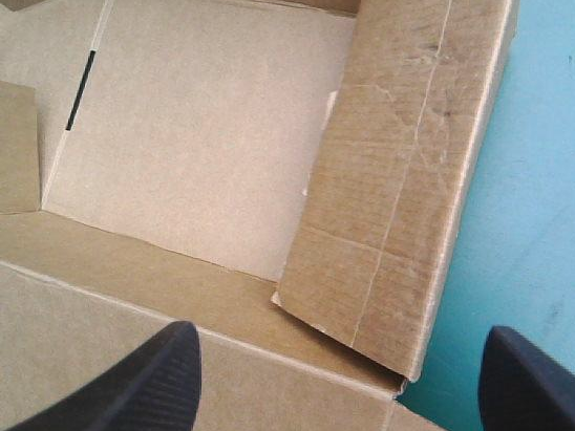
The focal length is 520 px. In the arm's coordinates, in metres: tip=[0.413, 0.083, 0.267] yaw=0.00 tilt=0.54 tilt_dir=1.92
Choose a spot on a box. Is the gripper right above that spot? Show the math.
Box: at (178, 154)
Where the gripper would land: (379, 337)
Offset right in the picture: about -0.146 m
Offset up in the picture: about 0.108 m
Picture right, in the arm's axes = (cos(yaw), sin(yaw)) = (cos(0.00), sin(0.00)) = (1.000, 0.000)
Picture up, in the arm's axes = (-sin(yaw), cos(yaw)) = (0.000, 1.000)
Move = offset right * picture right + offset up * picture up = -0.146 * (1.000, 0.000) + 0.108 * (0.000, 1.000) = (-0.146, 0.108) m
Target = tip + move = (0.413, 0.083) + (-0.146, 0.108) = (0.267, 0.191) m
Distance to move = sqrt((-0.146)^2 + 0.108^2) = 0.182 m
Lined up (within 0.02 m)? 0.182 >= 0.02, so no
